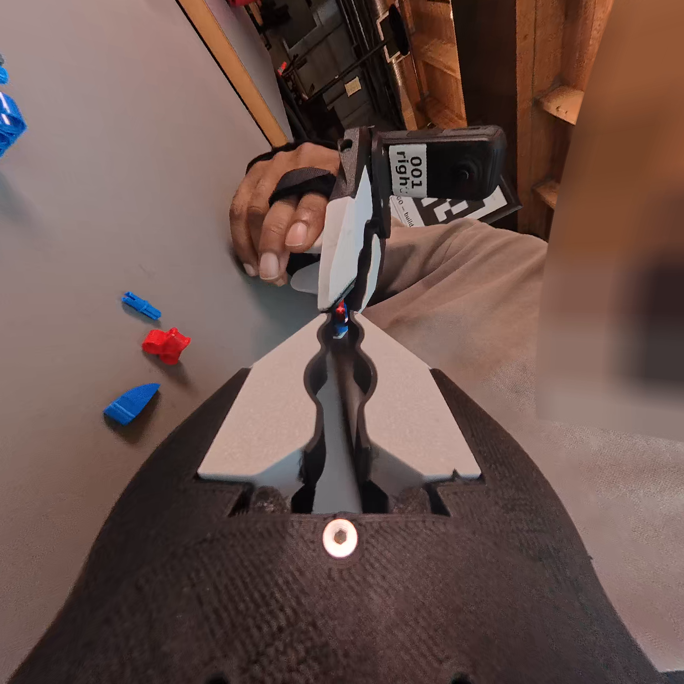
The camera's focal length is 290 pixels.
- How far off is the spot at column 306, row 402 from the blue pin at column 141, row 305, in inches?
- About 4 inches, straight-line.
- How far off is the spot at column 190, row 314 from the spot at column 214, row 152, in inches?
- About 9 inches, straight-line.
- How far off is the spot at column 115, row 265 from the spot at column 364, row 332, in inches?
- About 4 inches, straight-line.
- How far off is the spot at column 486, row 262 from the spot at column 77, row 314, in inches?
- About 16 inches, straight-line.
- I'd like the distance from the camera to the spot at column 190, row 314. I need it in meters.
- Maybe 0.16 meters.
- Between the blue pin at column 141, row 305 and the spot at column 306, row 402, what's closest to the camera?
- The nearer one is the spot at column 306, row 402.
